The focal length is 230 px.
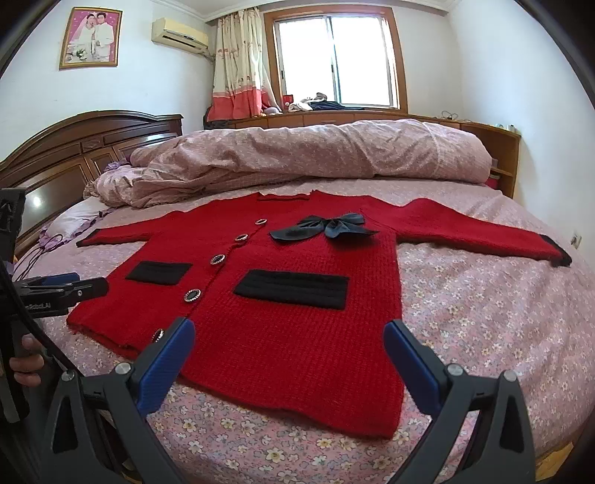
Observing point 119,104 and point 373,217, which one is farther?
point 119,104

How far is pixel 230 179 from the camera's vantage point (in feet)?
2.115

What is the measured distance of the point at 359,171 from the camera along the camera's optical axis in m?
0.607

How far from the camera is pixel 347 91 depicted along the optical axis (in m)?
2.153

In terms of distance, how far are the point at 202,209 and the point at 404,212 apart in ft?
1.479

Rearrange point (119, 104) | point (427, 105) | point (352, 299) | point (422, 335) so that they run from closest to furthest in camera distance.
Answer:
point (422, 335) → point (352, 299) → point (119, 104) → point (427, 105)

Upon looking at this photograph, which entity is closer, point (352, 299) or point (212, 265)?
point (352, 299)

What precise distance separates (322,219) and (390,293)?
0.699 ft

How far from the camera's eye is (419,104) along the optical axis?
1.858m

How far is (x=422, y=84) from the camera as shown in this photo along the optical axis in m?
1.697

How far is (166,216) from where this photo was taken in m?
0.538

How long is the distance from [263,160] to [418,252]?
492 mm

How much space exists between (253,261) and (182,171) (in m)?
0.548

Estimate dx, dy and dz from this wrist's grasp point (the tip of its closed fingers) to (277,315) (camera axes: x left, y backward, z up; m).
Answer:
(0.010, -0.080, -0.021)

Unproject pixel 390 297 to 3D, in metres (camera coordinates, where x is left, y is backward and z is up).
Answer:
(-0.101, -0.204, -0.042)

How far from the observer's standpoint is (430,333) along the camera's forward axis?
0.168 meters

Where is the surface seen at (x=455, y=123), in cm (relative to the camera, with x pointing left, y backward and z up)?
(-152.8, -138.4, 118.8)

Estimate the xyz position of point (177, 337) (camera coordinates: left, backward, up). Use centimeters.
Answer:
(4.9, -8.9, -3.7)

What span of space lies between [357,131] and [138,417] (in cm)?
73.6

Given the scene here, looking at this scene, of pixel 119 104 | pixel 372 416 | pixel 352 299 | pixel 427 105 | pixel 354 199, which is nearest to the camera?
pixel 372 416

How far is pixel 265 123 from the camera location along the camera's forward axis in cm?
215.9

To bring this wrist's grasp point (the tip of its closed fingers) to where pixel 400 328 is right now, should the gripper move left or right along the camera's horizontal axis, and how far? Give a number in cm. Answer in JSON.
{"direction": "right", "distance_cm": 5.1}

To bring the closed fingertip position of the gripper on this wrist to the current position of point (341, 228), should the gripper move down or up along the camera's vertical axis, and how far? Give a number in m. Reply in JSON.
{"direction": "up", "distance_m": 0.077}

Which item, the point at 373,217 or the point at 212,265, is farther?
the point at 373,217

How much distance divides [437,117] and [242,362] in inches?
113.32

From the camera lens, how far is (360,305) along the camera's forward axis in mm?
206

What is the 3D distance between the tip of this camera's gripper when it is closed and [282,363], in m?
0.059
